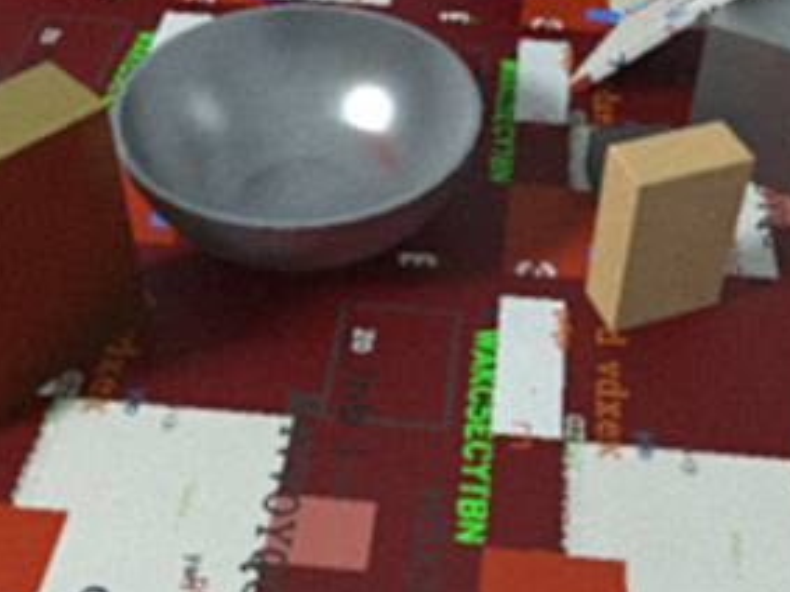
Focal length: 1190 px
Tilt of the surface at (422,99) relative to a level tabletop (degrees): 62°
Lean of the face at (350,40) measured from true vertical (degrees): 16°
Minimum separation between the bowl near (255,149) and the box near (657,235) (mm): 49 millimetres
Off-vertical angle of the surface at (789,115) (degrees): 0°
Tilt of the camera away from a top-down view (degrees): 44°
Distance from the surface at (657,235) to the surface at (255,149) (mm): 175 millimetres
